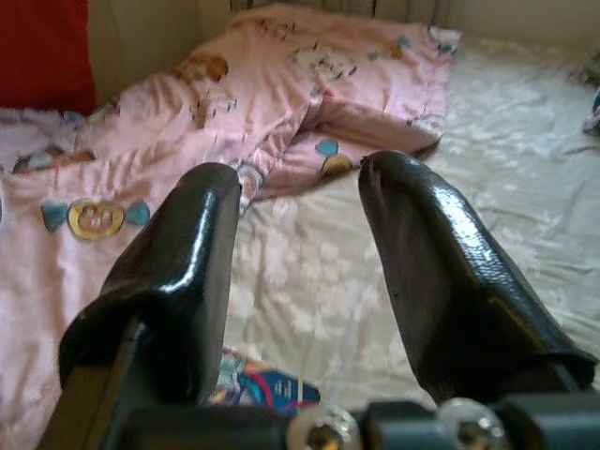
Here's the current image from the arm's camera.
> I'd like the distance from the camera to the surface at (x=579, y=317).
0.501 m
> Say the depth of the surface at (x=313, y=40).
1.091 m
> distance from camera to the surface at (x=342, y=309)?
0.490 m
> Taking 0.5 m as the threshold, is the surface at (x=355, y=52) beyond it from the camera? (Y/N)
Y
